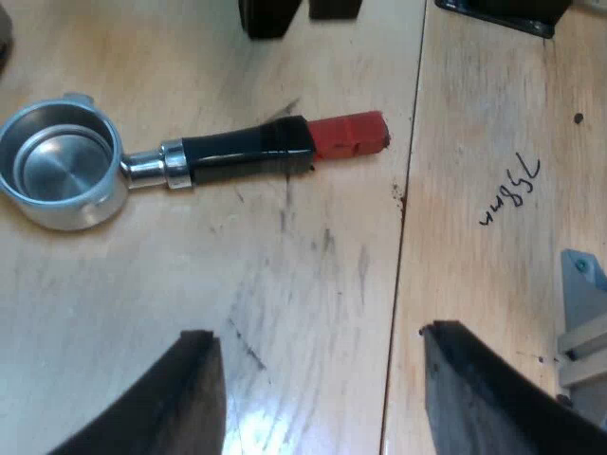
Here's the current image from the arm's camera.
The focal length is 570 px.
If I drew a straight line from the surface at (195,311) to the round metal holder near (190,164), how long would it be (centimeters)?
8 cm.
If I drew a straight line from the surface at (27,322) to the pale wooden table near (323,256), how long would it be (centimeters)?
15 cm.
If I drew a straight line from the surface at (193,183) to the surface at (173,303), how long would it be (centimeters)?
7 cm.
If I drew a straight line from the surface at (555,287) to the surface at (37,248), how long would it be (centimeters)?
29 cm.
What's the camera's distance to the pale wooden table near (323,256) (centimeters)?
32 cm.
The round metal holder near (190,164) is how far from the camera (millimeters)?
307 mm.
